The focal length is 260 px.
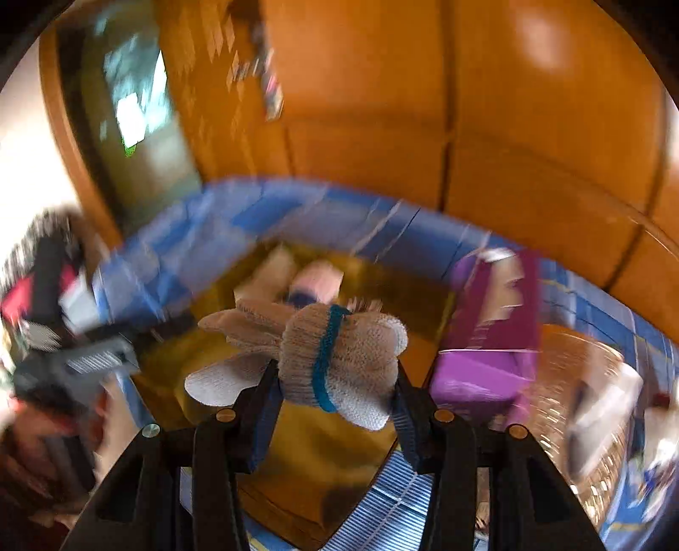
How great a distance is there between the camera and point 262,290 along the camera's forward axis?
310 mm

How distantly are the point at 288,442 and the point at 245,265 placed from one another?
9.60 inches

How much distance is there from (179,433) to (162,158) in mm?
3666

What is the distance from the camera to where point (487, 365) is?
0.400 ft

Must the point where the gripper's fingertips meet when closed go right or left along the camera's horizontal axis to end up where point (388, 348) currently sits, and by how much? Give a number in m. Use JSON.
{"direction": "right", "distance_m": 0.020}

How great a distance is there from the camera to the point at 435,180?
415 mm

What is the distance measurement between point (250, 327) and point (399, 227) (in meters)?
0.34

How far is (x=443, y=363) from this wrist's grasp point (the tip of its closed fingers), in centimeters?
6.6

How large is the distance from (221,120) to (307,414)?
1529 millimetres

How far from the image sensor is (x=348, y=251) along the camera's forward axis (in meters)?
0.39

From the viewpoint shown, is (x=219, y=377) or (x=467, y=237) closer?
(x=219, y=377)

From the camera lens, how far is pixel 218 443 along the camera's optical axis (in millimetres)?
61

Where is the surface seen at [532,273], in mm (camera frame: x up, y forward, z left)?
(13, 127, -123)

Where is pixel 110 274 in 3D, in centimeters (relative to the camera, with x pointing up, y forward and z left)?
(4.8, 44.9, 52.8)

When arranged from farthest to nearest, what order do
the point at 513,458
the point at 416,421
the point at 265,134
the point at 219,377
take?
the point at 265,134 > the point at 219,377 > the point at 416,421 > the point at 513,458

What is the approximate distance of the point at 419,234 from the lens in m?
0.40

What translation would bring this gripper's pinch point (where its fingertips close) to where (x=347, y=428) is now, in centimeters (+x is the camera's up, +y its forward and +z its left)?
(-8.4, 8.4, -1.1)

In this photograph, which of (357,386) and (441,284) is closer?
(357,386)

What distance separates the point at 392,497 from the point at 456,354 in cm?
13.5

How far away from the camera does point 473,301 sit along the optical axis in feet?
0.47

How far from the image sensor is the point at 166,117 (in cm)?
218.4

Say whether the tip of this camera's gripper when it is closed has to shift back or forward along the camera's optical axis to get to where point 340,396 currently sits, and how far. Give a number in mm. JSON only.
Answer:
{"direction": "back", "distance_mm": 30}

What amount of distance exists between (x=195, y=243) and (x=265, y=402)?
47.1cm

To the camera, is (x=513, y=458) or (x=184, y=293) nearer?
(x=513, y=458)

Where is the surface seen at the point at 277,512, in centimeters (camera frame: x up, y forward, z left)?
(-18.4, 15.9, 4.7)

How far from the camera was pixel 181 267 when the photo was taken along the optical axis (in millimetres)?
408

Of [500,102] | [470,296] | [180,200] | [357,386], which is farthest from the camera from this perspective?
[180,200]
